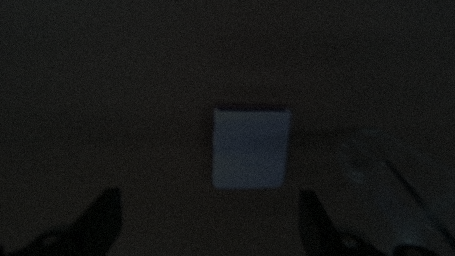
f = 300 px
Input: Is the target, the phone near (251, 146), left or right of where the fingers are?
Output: Right
